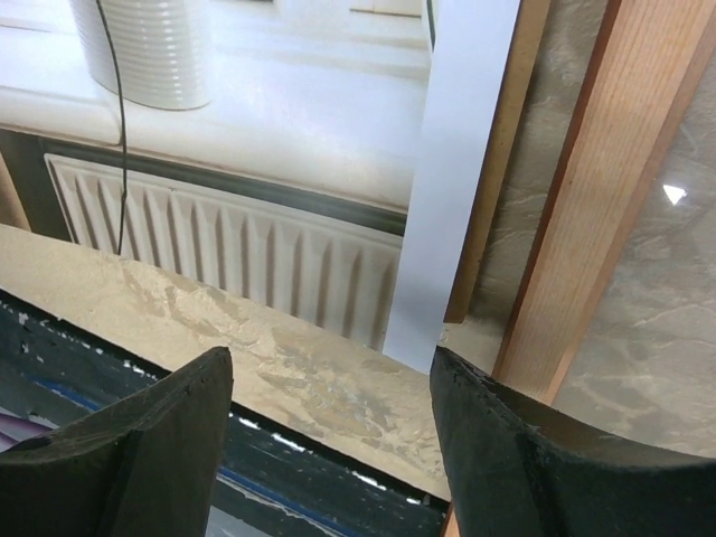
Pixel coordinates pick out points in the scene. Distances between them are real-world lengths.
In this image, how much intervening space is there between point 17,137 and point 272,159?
0.10m

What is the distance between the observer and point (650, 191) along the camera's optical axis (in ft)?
0.39

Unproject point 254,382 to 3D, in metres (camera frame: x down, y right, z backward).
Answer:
(0.052, -0.048, -0.219)

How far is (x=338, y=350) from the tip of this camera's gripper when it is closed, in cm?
4.1

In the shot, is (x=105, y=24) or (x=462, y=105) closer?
(x=462, y=105)

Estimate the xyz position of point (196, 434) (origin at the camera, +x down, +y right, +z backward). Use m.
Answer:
(0.038, -0.037, -0.107)

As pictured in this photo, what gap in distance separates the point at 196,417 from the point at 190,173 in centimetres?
8.1

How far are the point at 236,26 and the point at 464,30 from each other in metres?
0.06

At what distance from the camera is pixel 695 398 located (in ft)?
0.49

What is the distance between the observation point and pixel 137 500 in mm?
76

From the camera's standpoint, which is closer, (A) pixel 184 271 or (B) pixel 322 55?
(B) pixel 322 55

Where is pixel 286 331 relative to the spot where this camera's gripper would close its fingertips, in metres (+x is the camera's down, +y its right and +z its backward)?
(-0.003, -0.020, -0.044)

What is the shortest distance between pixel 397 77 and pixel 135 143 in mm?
89

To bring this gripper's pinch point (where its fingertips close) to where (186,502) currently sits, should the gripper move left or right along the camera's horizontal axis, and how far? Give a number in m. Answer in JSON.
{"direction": "left", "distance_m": 0.028}

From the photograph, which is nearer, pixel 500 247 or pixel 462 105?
pixel 462 105

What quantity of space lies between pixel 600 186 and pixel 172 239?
138mm

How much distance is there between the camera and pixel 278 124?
13.5 cm

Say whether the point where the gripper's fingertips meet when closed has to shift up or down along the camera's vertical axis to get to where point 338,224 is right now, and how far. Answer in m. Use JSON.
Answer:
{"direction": "up", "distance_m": 0.042}

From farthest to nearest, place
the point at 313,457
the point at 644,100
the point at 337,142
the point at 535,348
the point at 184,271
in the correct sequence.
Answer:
1. the point at 313,457
2. the point at 184,271
3. the point at 535,348
4. the point at 337,142
5. the point at 644,100

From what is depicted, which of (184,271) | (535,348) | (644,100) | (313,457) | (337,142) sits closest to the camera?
(644,100)

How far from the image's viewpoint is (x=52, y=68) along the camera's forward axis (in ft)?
0.49

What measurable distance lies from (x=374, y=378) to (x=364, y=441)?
4.3cm

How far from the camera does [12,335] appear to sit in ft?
0.91

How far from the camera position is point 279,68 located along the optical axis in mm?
127

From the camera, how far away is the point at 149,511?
81mm

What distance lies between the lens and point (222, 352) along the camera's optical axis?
5.35 inches

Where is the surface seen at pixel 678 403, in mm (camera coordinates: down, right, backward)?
(42, 99, -153)
